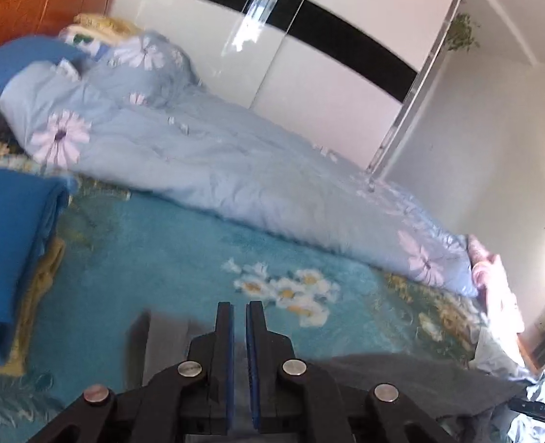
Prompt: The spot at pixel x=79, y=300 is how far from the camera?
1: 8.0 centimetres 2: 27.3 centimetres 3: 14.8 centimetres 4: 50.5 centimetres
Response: 2

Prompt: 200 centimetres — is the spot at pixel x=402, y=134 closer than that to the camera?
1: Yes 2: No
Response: 2

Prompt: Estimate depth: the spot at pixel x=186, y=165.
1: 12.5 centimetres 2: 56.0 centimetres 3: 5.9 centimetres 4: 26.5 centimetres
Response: 2

